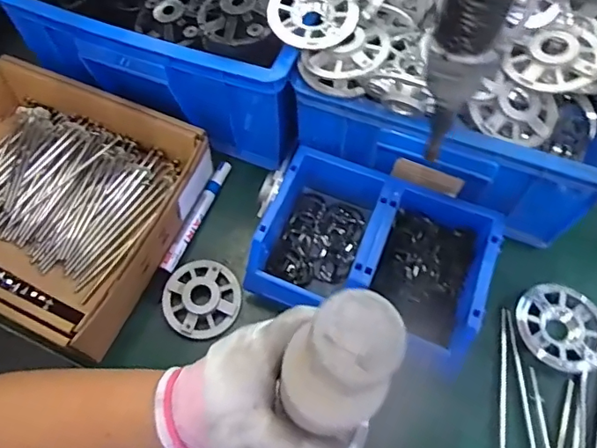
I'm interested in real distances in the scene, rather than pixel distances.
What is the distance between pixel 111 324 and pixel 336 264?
9.32 inches

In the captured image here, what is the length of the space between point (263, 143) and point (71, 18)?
261 millimetres

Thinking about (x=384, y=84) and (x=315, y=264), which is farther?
(x=315, y=264)

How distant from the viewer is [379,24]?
1.586 feet

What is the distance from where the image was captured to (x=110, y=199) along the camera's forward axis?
1.806 feet

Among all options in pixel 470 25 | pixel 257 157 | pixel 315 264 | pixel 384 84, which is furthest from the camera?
pixel 257 157

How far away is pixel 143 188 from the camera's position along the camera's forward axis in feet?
1.84

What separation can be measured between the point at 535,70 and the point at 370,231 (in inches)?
7.88

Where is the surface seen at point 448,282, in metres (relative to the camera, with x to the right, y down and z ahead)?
(0.148, 0.055, 0.534)

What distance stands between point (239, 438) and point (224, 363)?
0.04m

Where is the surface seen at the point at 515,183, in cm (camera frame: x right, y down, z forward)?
(20.2, -4.0, 49.8)

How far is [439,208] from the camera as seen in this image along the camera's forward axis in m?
0.54

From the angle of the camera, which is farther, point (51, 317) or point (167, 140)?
point (167, 140)

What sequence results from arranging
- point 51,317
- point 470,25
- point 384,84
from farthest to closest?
point 51,317 > point 384,84 > point 470,25

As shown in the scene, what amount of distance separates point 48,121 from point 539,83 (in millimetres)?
537

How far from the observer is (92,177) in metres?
0.56

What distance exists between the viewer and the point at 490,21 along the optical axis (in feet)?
0.89

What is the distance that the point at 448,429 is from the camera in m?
0.49

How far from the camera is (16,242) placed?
514 mm

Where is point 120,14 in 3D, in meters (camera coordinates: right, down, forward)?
(-0.197, -0.231, 0.532)

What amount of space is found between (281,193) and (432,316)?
189 mm

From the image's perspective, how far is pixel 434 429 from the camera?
497mm

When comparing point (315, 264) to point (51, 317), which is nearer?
point (51, 317)
